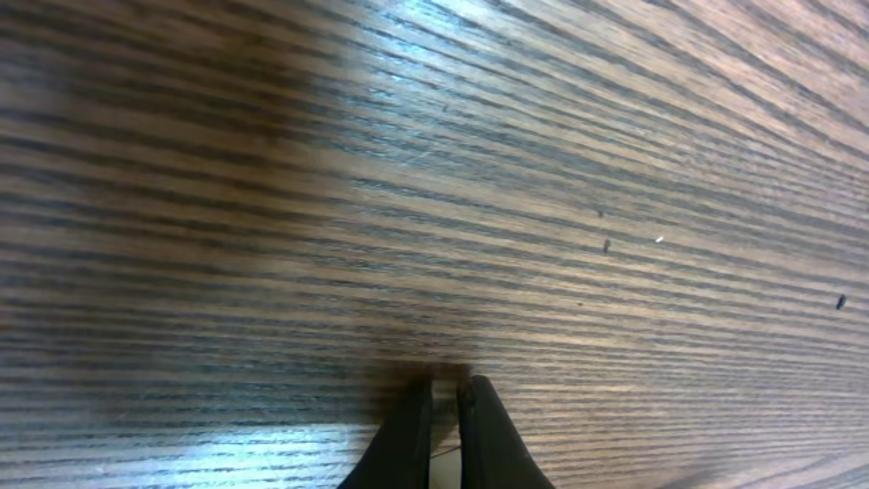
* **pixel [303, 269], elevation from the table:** 0 mm
